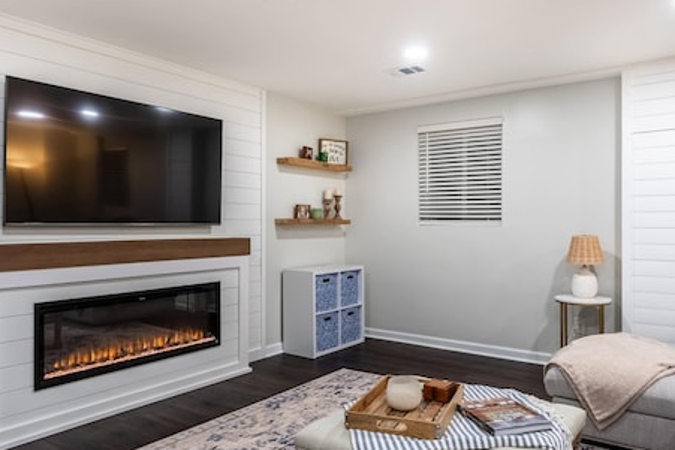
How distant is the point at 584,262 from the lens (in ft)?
12.5

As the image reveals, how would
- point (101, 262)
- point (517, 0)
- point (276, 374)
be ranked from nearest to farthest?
point (517, 0) < point (101, 262) < point (276, 374)

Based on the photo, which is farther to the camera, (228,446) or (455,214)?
(455,214)

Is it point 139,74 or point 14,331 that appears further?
point 139,74

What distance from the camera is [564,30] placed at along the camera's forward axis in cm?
321

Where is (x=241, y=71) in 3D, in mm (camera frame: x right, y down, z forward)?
(-765, -1242, 4202)

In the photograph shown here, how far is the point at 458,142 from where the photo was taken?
4899 mm

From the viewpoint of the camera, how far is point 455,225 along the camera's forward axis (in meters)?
4.91

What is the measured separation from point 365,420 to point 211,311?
249cm

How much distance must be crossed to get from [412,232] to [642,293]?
2206mm

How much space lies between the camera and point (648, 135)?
12.4 feet

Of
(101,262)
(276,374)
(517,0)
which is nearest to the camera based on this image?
(517,0)

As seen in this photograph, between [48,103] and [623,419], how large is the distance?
12.5ft

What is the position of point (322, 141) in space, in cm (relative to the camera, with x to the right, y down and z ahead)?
(-15, -88, 538)

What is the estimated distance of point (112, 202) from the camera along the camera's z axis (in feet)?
11.7

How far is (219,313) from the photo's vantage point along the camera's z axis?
4139 mm

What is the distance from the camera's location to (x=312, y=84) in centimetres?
456

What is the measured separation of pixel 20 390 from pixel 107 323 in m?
0.64

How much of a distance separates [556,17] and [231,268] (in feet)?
9.83

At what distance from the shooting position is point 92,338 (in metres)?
3.41

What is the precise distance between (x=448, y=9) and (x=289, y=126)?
2.43 metres

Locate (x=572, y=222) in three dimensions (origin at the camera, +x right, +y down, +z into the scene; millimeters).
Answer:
(2038, -25, 4241)

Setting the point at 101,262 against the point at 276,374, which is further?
the point at 276,374
